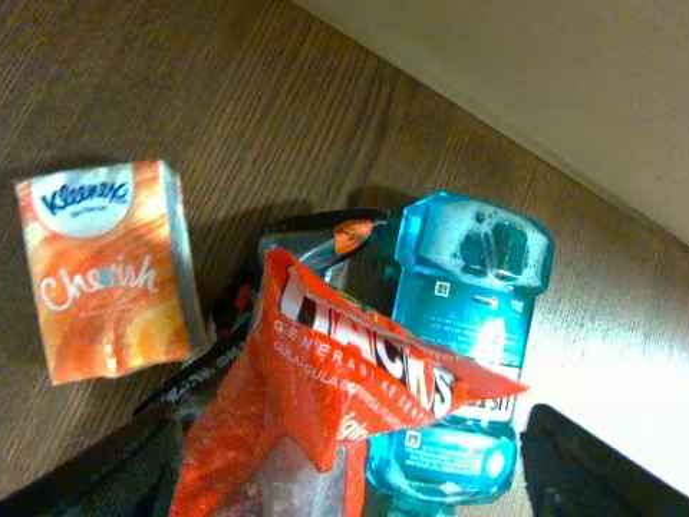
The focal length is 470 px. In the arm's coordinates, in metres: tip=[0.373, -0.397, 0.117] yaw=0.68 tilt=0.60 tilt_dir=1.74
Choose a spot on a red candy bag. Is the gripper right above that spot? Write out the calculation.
Red candy bag: pixel (333, 381)
Spot straight below the gripper: (316, 399)
Error right in the picture ≈ 0.004 m
Error up in the picture ≈ 0.005 m
Picture right, in the arm's axes = (cos(yaw), sin(yaw)) = (cos(0.68), sin(0.68)) = (0.778, 0.629)
Picture up, in the arm's axes = (-sin(yaw), cos(yaw)) = (-0.629, 0.778)
Move = error right · picture right + error up · picture up = 0.004 · (0.778, 0.629) + 0.005 · (-0.629, 0.778) = (0.000, 0.006) m
Goal = tip + move = (0.373, -0.397) + (0.000, 0.006) = (0.373, -0.391) m
Distance to move = √(0.000² + 0.006²) = 0.006 m
Lined up (within 0.02 m)? 0.006 < 0.02, so yes
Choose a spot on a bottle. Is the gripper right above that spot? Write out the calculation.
Bottle: pixel (474, 250)
Spot straight below the gripper: (316, 399)
Error right in the picture ≈ 0.086 m
Error up in the picture ≈ 0.047 m
Picture right, in the arm's axes = (cos(yaw), sin(yaw)) = (cos(0.68), sin(0.68)) = (0.778, 0.629)
Picture up, in the arm's axes = (-sin(yaw), cos(yaw)) = (-0.629, 0.778)
Move = error right · picture right + error up · picture up = 0.086 · (0.778, 0.629) + 0.047 · (-0.629, 0.778) = (0.037, 0.091) m
Goal = tip + move = (0.373, -0.397) + (0.037, 0.091) = (0.410, -0.306) m
Distance to move = √(0.037² + 0.091²) = 0.098 m
Lined up (within 0.02 m)? 0.098 ≥ 0.02, so no
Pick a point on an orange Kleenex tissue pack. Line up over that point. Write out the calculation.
Orange Kleenex tissue pack: pixel (101, 213)
Spot straight below the gripper: (316, 399)
Error right in the picture ≈ -0.062 m
Error up in the picture ≈ 0.054 m
Picture right, in the arm's axes = (cos(yaw), sin(yaw)) = (cos(0.68), sin(0.68)) = (0.778, 0.629)
Picture up, in the arm's axes = (-sin(yaw), cos(yaw)) = (-0.629, 0.778)
Move = error right · picture right + error up · picture up = -0.062 · (0.778, 0.629) + 0.054 · (-0.629, 0.778) = (-0.082, 0.003) m
Goal = tip + move = (0.373, -0.397) + (-0.082, 0.003) = (0.291, -0.394) m
Distance to move = √((-0.082)² + 0.003²) = 0.082 m
Lined up before moving (within 0.02 m)? 0.082 ≥ 0.02, so no
